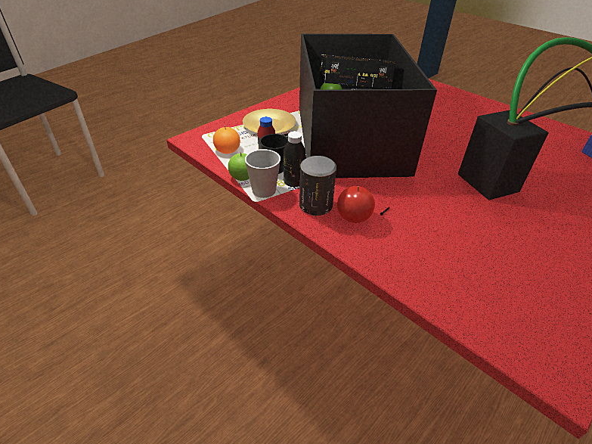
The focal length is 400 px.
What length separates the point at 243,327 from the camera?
144.4cm

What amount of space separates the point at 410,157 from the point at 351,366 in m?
0.757

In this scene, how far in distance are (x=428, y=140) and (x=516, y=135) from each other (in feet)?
1.015

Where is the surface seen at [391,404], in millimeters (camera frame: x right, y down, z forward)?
(298, 570, 1245)

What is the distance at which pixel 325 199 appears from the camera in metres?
0.830

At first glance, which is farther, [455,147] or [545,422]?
[545,422]

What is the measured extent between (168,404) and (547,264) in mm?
1106

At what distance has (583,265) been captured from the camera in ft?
2.507

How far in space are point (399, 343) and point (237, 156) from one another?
2.985 feet

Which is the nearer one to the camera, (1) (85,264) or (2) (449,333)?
(2) (449,333)

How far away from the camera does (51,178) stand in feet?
6.896

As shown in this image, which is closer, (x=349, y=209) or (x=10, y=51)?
(x=349, y=209)

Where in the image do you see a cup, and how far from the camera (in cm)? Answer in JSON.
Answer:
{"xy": [263, 176], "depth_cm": 85.3}

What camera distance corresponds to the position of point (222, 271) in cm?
164.0

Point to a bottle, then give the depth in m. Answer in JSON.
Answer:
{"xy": [293, 159], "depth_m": 0.885}

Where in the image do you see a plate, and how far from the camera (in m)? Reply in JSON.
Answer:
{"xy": [278, 117], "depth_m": 1.181}

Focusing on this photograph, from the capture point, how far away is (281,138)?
37.93 inches

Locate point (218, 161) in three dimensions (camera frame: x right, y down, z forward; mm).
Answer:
(-197, -154, 1012)

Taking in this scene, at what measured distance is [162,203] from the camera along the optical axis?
1.964 metres

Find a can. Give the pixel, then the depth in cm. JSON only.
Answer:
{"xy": [317, 185], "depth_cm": 80.2}

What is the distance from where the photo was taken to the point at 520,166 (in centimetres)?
87.2
